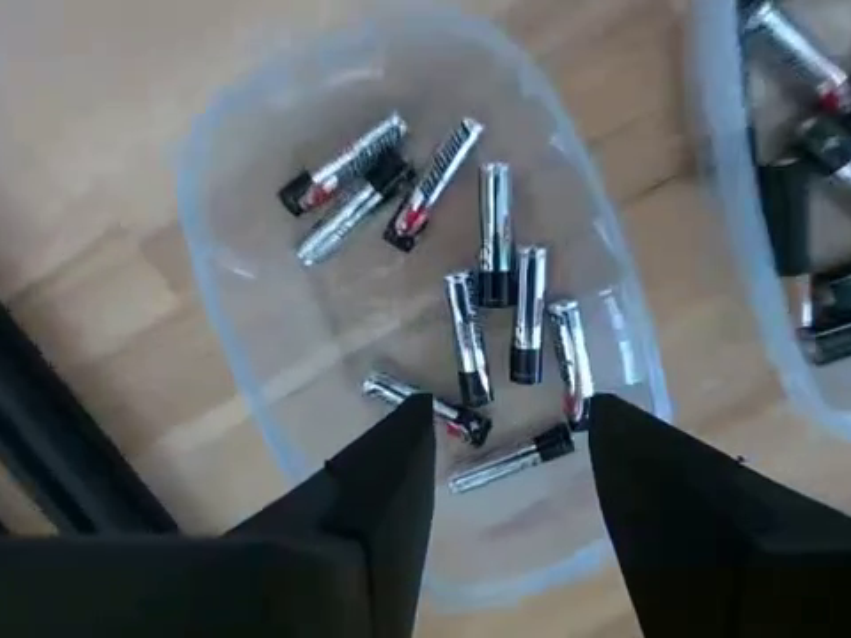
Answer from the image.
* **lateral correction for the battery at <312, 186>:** Left 5.7cm
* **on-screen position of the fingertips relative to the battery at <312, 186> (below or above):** Below
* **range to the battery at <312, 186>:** 17.4cm
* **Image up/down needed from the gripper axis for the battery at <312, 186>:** Up
